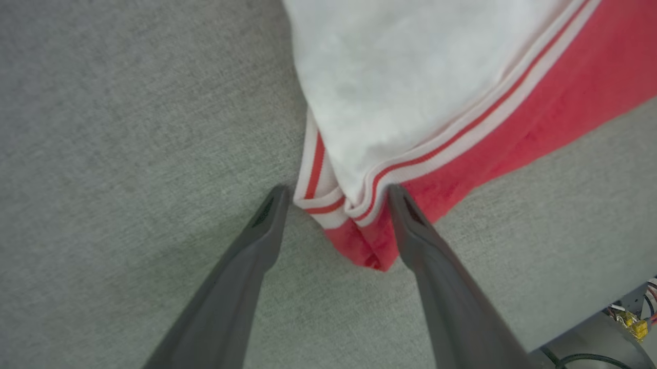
How far does the spot at pixel 536,24 lie from the point of view of this shot?
A) 86 mm B) 309 mm C) 163 mm
Answer: A)
Along the viewing direction, how far away is the spot at pixel 540,163?
A) 168 mm B) 260 mm C) 109 mm
Answer: C)
distance the spot at pixel 540,163 and the spot at pixel 121,149
A) 172 mm B) 320 mm
Answer: A)
what's the real distance the spot at pixel 443,233 to the spot at pixel 534,332
A) 71 mm B) 109 mm
Answer: B)
